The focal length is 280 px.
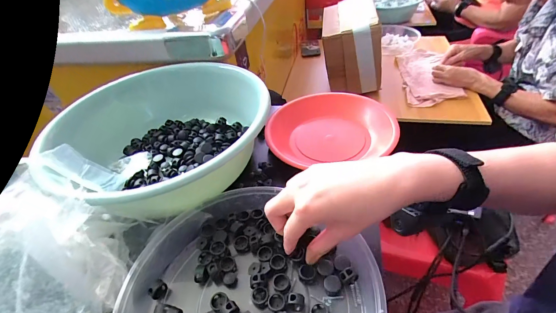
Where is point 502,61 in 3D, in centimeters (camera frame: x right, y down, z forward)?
(84.6, -35.7, 106.8)

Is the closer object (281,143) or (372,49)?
(281,143)

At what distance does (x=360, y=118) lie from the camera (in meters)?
0.460

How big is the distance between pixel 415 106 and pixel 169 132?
0.721 metres

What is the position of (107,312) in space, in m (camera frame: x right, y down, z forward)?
(-0.171, 0.156, 0.284)

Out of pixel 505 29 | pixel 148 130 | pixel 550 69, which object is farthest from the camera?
pixel 505 29

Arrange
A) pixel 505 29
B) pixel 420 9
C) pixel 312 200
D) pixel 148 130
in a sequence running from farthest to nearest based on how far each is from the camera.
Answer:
pixel 420 9 > pixel 505 29 > pixel 148 130 > pixel 312 200

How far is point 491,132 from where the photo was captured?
37.66 inches

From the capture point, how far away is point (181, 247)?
0.328 m

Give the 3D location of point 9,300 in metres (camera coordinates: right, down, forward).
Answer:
(-0.250, 0.134, 0.265)

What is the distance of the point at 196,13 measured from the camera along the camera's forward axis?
2.152ft

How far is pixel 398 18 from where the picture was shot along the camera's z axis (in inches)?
54.83

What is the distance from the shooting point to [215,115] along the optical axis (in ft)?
1.665

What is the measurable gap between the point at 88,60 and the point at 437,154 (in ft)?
1.983

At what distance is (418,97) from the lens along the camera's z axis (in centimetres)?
88.1

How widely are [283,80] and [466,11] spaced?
3.360ft

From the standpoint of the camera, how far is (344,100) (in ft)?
1.614

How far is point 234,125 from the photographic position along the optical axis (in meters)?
0.480

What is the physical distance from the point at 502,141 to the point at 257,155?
94.7 cm

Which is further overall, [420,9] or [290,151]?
[420,9]

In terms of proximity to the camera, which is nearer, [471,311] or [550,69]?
[471,311]

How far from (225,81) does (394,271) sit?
537 mm

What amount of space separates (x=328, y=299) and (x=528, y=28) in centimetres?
108.6
